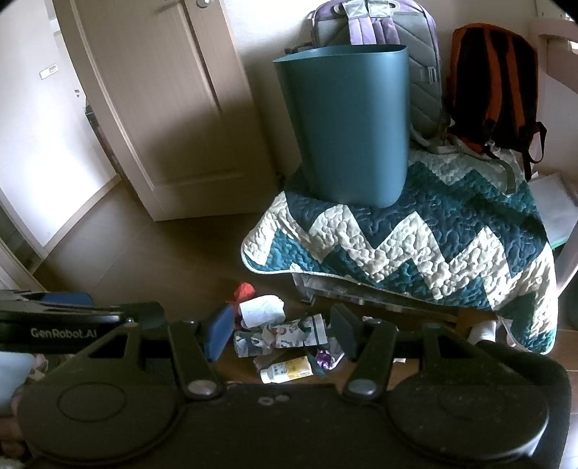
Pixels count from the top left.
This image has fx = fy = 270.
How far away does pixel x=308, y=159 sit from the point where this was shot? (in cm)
49.2 centimeters
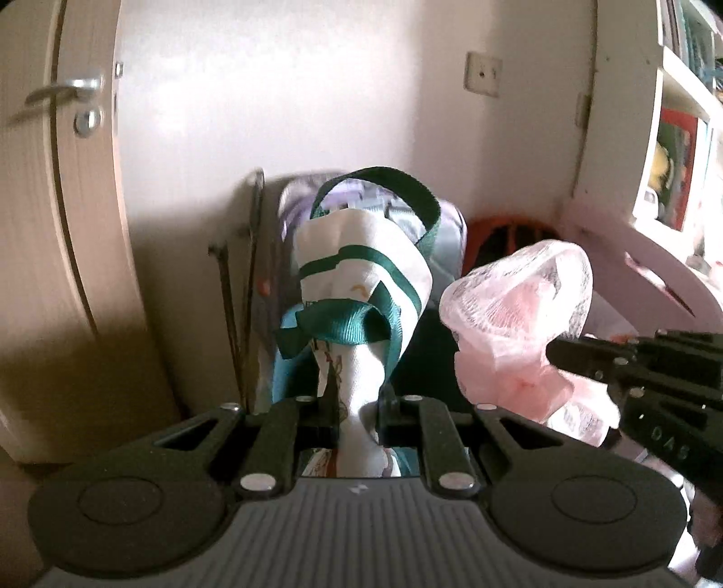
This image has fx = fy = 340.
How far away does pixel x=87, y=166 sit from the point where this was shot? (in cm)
41.2 centimeters
